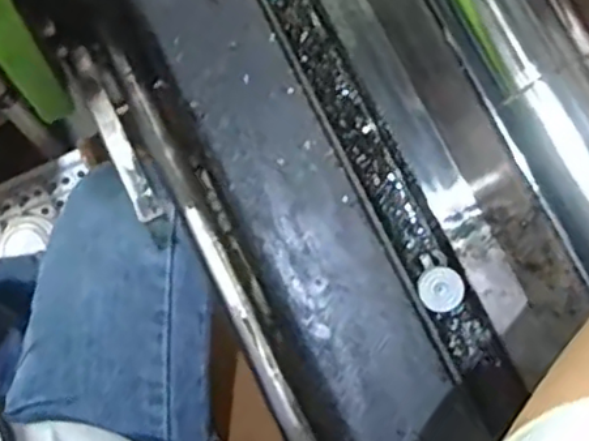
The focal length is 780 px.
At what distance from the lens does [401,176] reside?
0.56 metres

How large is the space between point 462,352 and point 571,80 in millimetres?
212

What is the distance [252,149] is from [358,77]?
0.305 feet

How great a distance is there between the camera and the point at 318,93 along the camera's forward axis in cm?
57.0

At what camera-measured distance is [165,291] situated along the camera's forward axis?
0.56m

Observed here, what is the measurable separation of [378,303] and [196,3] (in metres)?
0.26

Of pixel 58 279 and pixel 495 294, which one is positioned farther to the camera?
pixel 58 279

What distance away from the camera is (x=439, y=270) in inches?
21.35

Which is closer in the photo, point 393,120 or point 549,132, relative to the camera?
point 549,132

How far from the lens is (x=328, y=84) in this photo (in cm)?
57.0

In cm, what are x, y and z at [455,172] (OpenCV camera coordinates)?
(11.2, -3.3, 55.2)

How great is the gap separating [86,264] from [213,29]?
0.643 feet

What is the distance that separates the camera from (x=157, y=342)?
1.838 feet

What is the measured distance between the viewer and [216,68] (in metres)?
0.57

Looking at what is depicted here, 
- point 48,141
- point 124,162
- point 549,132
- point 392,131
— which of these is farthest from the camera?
point 48,141

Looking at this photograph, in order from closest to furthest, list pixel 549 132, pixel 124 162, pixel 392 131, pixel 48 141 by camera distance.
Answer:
pixel 549 132, pixel 124 162, pixel 392 131, pixel 48 141

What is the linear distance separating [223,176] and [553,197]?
0.24 m

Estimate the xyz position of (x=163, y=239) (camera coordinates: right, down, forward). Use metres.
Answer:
(-0.093, 0.014, 0.557)

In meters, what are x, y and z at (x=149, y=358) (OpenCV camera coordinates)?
(-0.104, 0.099, 0.557)

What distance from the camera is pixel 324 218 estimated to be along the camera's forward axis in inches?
21.82

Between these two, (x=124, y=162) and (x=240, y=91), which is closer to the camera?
(x=124, y=162)

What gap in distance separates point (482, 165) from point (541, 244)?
0.225 ft

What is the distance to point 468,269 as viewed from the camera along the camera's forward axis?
20.97 inches
